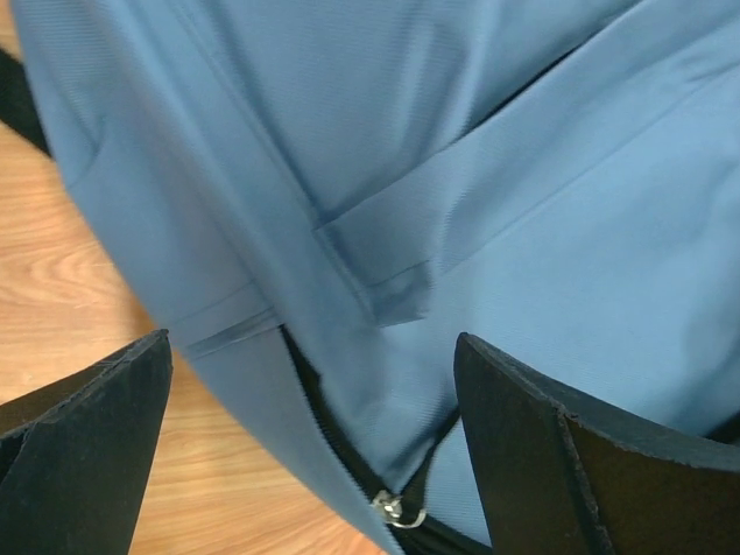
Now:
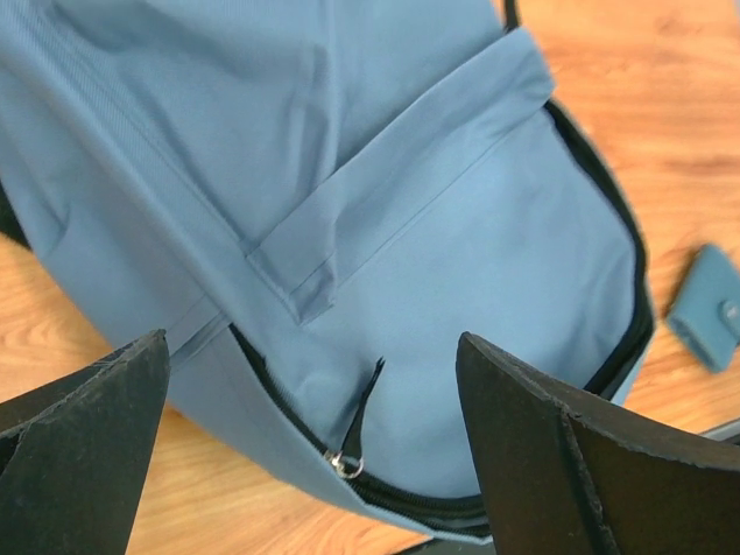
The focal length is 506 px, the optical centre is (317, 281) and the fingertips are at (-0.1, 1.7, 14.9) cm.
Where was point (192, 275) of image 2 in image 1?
[239, 251]
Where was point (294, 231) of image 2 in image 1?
[388, 211]
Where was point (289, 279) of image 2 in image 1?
[369, 270]
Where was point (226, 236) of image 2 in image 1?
[292, 198]
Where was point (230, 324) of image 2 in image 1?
[280, 325]
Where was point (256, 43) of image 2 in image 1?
out of view
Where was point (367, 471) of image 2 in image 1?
[432, 516]
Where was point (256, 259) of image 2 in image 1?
[329, 235]
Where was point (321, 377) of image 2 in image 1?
[391, 397]
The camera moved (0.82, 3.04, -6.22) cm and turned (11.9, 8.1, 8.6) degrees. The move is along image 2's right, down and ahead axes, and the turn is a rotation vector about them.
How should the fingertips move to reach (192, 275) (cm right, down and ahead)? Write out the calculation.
Match in image 1: (239, 251)
Lens distortion: small
With the camera's turn undone = (239, 251) rotated by (-11.9, -8.1, -8.6) degrees = (167, 375)
Disparity in y = 375 - 275 = 100 px
Pixels from centre = 375 - 281 = 94 px
Depth = (focal length × move down - pixels from centre × move ahead) / disparity = (506 × 3.04 - 94 × (-6.22)) / 100 = (1538.24 - (-584.68)) / 100 = 2122.92 / 100 = 21.2 cm
Right of the camera = (x - centre x) × depth / focal length = (192 - 317) × 21.2 / 506 = -5.2 cm
Down from the camera = (y - centre y) × depth / focal length = (275 - 281) × 21.2 / 506 = -0.3 cm
From the fingertips = (right, down, depth) - fingertips = (-5.2, -0.3, 21.2) - (-0.1, 1.7, 14.9) = (-5.1, -2.0, 6.3) cm
Between the fingers? no
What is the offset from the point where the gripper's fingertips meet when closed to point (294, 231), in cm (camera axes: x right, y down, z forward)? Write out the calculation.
Match in image 1: (388, 211)
Lens distortion: small
With the camera's turn undone = (388, 211) rotated by (-11.9, -8.1, -8.6) degrees = (313, 312)
Disparity in y = 312 - 231 = 81 px
Pixels from centre = 312 - 281 = 31 px
Depth = (focal length × move down - pixels from centre × move ahead) / disparity = (506 × 3.04 - 31 × (-6.22)) / 81 = (1538.24 - (-192.82)) / 81 = 1731.06 / 81 = 21.4 cm
Right of the camera = (x - centre x) × depth / focal length = (294 - 317) × 21.4 / 506 = -1.0 cm
Down from the camera = (y - centre y) × depth / focal length = (231 - 281) × 21.4 / 506 = -2.1 cm
From the fingertips = (right, down, depth) - fingertips = (-1.0, -2.1, 21.4) - (-0.1, 1.7, 14.9) = (-0.9, -3.8, 6.5) cm
Between the fingers? no
